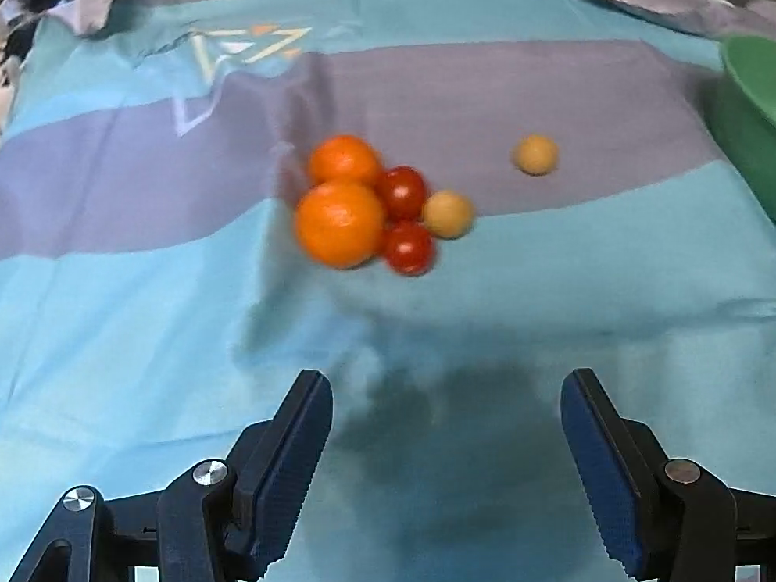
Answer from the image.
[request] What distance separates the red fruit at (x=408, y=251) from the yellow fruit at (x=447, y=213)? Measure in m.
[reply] 0.03 meters
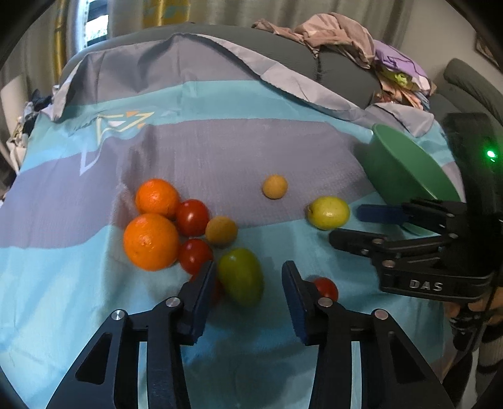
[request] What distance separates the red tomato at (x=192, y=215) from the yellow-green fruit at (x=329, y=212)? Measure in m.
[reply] 0.12 meters
